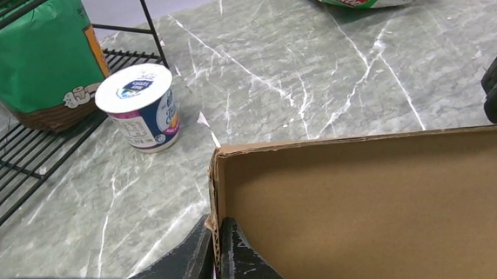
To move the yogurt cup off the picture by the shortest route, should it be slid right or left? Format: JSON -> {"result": "left"}
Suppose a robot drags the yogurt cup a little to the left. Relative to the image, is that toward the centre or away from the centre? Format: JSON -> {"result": "away from the centre"}
